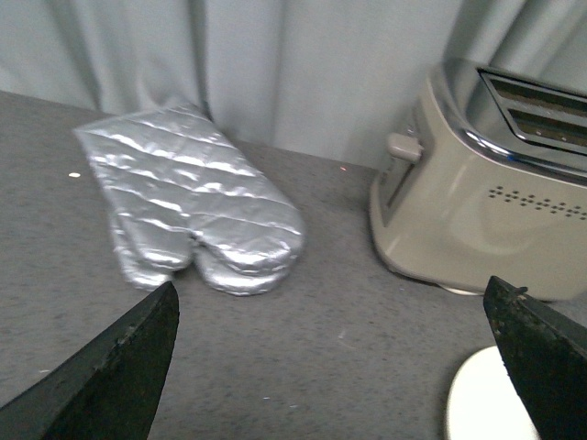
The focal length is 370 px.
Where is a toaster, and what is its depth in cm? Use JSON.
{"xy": [480, 187], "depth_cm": 29.0}
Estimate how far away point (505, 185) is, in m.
0.284
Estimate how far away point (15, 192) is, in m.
0.375
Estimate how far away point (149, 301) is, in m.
0.088
